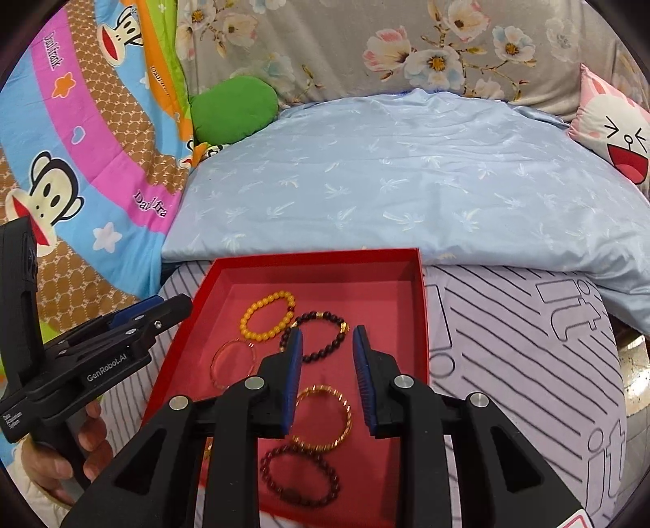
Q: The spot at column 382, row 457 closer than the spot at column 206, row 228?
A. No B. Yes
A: B. Yes
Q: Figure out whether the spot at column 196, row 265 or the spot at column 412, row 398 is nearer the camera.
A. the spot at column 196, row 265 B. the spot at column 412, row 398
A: B. the spot at column 412, row 398
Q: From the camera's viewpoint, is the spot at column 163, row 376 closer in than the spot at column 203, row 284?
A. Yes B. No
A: A. Yes
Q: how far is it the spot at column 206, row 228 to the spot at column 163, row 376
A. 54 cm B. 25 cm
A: B. 25 cm
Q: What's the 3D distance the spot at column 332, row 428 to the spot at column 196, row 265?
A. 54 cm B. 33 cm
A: B. 33 cm
